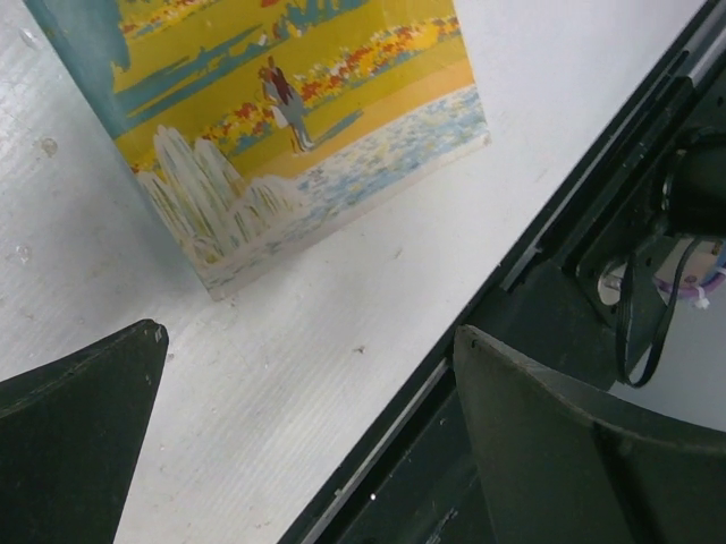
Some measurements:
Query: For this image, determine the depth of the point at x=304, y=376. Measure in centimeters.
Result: 22.9
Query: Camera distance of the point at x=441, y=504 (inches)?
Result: 11.9
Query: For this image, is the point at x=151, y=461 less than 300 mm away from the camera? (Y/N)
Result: Y.
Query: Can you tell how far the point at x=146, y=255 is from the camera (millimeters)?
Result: 179
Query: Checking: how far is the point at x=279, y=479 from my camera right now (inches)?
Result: 9.4
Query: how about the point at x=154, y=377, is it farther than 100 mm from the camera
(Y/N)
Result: Y.
